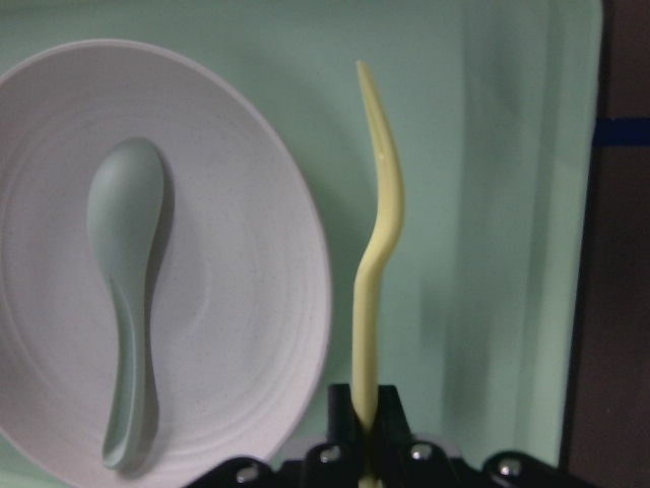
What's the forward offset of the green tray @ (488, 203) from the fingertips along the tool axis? That'd be 2.6cm.
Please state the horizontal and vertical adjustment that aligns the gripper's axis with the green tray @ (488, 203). Move 4.9cm to the right and 7.1cm up.
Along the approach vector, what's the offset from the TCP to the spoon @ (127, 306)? Approx. 5.2cm.
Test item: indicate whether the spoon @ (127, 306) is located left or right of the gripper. Should be left.
